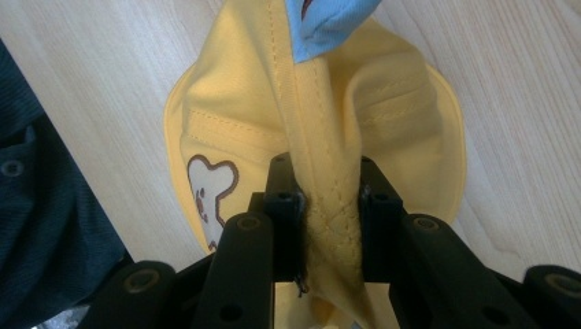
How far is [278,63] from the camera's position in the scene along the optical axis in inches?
3.27

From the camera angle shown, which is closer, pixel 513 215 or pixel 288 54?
pixel 288 54

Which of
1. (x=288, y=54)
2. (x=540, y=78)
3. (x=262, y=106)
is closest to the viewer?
(x=288, y=54)

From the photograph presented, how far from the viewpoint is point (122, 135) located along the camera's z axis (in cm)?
21.0

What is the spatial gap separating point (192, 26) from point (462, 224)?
0.762ft

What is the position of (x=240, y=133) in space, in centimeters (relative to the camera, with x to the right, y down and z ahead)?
(-2.1, -1.3, 12.8)

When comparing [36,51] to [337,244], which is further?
[36,51]

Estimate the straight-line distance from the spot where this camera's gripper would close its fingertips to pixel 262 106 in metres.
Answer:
0.04

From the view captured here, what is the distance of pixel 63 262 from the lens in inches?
11.02

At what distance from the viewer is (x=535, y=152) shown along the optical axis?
0.20 meters

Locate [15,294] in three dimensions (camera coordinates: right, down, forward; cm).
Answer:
(-23.5, 11.1, 25.4)

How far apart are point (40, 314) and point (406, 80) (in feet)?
1.31

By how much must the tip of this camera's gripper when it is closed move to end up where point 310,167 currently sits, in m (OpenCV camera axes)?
(-0.003, -0.005, -0.029)

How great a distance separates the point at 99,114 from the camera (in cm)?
20.8

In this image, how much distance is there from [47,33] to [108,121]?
70 mm

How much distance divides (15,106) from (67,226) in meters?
0.11

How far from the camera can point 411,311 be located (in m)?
0.07

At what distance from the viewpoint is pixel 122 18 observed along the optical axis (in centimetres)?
19.8

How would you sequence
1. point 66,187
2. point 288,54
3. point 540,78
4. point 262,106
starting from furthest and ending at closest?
1. point 66,187
2. point 540,78
3. point 262,106
4. point 288,54

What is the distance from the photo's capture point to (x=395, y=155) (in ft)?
0.50

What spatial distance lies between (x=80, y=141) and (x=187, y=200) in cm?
8.8

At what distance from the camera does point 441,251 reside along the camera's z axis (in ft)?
0.20

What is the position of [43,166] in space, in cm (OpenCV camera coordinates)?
(-20.5, 0.2, 24.5)

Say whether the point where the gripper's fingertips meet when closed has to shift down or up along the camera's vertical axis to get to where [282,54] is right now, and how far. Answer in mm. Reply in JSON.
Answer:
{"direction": "up", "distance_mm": 37}

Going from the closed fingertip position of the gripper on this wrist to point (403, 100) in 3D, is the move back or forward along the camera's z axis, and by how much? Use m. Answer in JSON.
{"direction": "forward", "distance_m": 0.027}

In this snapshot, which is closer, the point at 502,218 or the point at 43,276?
the point at 502,218

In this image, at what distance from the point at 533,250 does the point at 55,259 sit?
1.304 feet
